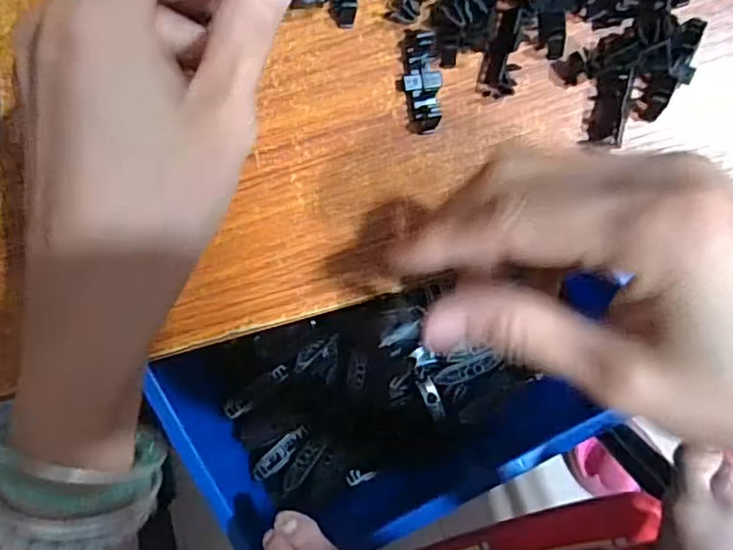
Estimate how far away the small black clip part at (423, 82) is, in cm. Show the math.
Edges: (420, 31), (420, 135)
Actual size ≈ 3.8 cm
Apparent size = 135 - 31 = 104 px
Focal length ≈ 610 px
Depth = focal length · actual size / apparent size = 610 · 3.8 / 104 = 22.3 cm
